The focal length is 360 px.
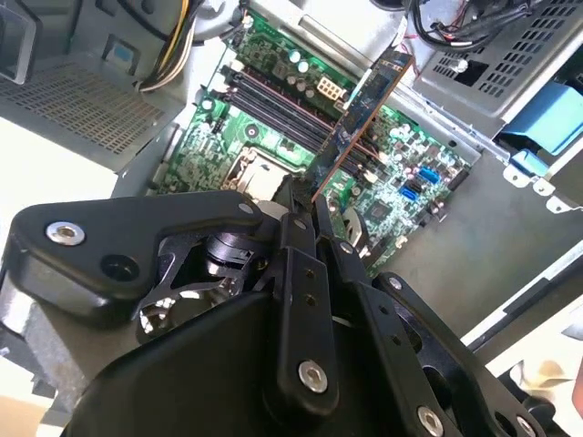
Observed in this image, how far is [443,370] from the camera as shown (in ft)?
0.30

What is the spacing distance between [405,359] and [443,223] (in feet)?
0.97

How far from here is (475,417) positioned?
79 millimetres

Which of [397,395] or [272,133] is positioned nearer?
[397,395]

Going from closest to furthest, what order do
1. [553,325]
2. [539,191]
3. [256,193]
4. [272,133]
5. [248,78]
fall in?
[539,191] → [553,325] → [248,78] → [272,133] → [256,193]

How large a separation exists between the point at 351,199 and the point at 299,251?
0.26 m

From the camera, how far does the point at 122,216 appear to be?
0.08 meters

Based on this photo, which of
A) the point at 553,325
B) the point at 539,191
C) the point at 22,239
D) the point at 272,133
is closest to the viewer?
the point at 22,239

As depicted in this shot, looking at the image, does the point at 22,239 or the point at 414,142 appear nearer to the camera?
the point at 22,239

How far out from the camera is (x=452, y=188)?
0.34 m

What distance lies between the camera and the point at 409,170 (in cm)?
33.3

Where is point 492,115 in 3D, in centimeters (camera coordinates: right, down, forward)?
(11.1, -5.7, 19.7)

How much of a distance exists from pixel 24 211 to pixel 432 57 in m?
0.32

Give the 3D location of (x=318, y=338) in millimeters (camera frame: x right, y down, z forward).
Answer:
(6, 24, 73)

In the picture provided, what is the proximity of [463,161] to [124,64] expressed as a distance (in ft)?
1.02

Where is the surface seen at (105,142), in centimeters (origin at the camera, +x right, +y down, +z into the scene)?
(-10.4, -4.2, 20.1)

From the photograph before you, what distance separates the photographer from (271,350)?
7.0cm

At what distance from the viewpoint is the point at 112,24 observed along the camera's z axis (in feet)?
0.93

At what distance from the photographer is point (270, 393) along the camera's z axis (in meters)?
0.06

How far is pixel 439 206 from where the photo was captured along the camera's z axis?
350 mm

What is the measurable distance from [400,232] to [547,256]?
148mm

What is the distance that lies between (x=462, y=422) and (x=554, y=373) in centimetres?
93.7

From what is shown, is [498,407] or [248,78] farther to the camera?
[248,78]
